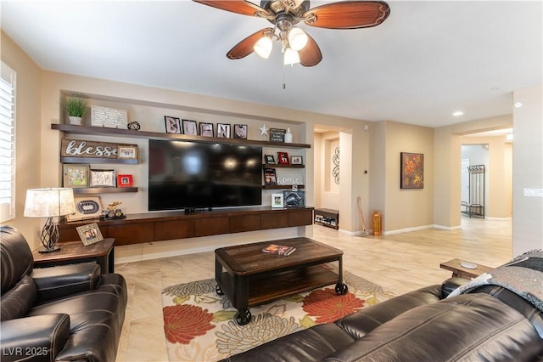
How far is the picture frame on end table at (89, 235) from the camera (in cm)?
251.0
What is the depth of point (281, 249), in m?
2.558
